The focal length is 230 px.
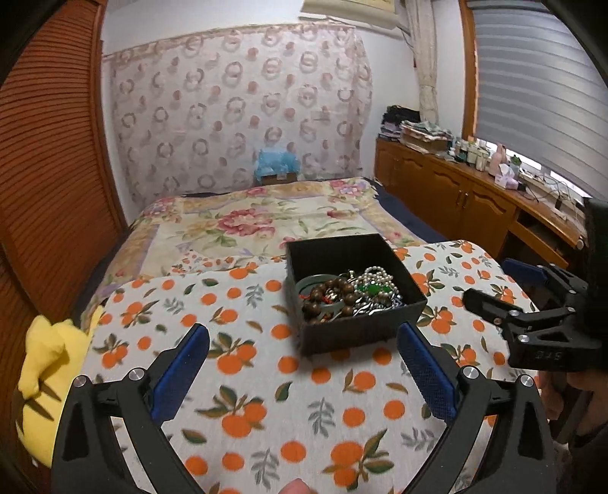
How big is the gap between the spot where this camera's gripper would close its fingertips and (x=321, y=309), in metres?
0.113

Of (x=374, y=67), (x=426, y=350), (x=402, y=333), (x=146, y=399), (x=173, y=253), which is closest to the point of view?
(x=146, y=399)

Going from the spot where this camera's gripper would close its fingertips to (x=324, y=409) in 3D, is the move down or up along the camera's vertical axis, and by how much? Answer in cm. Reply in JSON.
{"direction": "down", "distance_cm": 10.1}

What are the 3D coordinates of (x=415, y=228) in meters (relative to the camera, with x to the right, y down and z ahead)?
(0.527, -0.143, 1.009)

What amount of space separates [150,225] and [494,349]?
130.6 cm

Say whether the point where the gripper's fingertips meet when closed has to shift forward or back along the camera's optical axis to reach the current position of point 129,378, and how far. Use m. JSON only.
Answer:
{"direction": "back", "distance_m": 0.074}

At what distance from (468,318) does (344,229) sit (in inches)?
29.99

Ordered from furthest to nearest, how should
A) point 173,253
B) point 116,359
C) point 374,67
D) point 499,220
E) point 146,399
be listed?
point 374,67 → point 499,220 → point 173,253 → point 116,359 → point 146,399

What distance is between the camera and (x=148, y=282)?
303 mm

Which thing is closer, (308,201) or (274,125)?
(308,201)

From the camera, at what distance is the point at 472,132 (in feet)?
4.386

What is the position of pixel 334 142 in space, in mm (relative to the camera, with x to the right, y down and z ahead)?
(274, -1045, 1917)

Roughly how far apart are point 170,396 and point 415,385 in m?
0.218

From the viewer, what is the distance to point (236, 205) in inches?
47.44

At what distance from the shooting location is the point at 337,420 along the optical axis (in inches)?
6.66

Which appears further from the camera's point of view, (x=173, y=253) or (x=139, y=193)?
(x=139, y=193)

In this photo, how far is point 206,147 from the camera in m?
1.693

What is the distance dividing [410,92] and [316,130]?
3.562ft

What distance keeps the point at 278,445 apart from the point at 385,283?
0.205 m

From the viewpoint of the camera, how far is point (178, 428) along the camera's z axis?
0.150 m

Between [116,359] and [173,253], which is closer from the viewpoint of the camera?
[116,359]

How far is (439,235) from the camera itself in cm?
95.1

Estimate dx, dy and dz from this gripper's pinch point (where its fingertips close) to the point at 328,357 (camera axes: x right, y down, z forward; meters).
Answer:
(0.025, 0.067, 0.093)

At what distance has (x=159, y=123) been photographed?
143.3 centimetres

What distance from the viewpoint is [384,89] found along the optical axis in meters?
1.691

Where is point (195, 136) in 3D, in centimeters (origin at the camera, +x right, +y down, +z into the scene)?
(-90.3, -102.0, 160.7)

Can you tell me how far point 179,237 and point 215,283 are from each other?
79.1cm
